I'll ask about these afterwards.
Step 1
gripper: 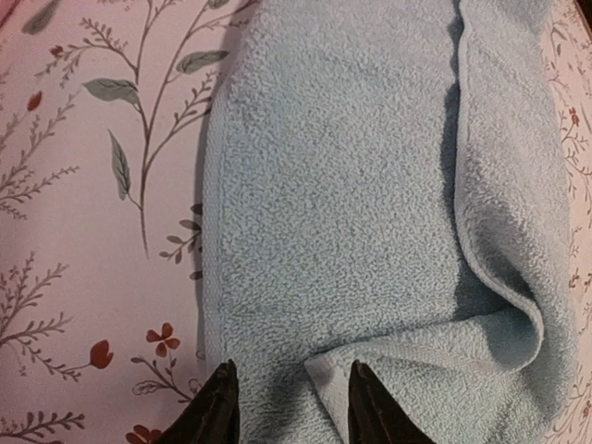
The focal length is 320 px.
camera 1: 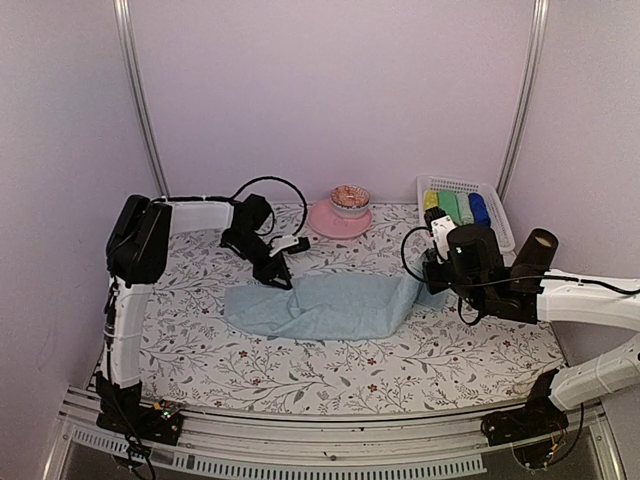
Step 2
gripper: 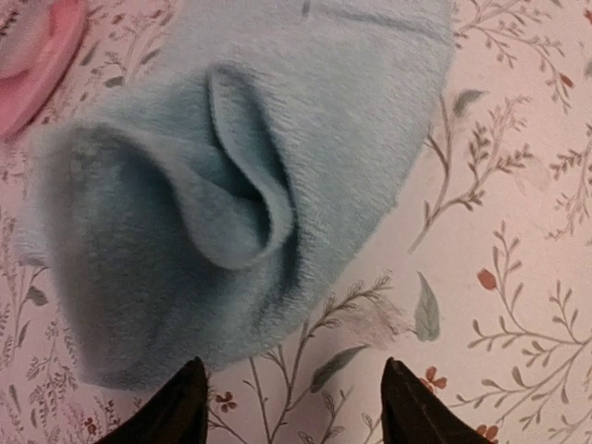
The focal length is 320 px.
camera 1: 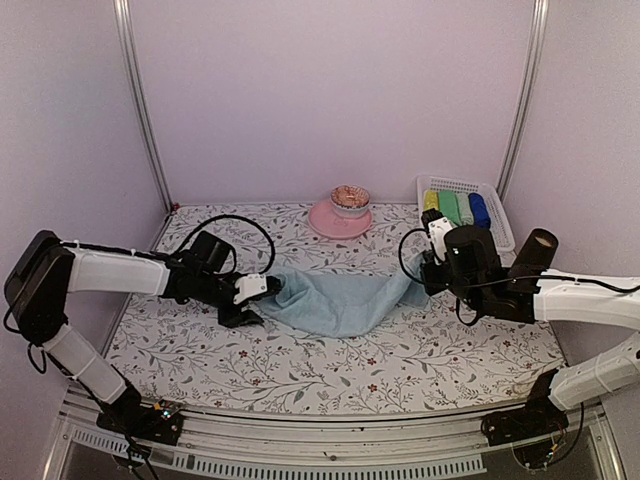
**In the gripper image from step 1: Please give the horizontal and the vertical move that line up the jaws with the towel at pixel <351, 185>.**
The lateral and vertical move bringing the gripper in line with the towel at pixel <351, 185> is 0.023 m to the right and 0.045 m up.

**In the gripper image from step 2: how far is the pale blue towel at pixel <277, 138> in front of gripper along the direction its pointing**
Moving straight along its axis, the tool tip reaches the level of the pale blue towel at pixel <277, 138> after 0.048 m.

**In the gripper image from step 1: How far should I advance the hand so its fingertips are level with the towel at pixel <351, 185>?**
Measured along the approach axis, the fingertips are short of the towel at pixel <351, 185> by 0.056 m.

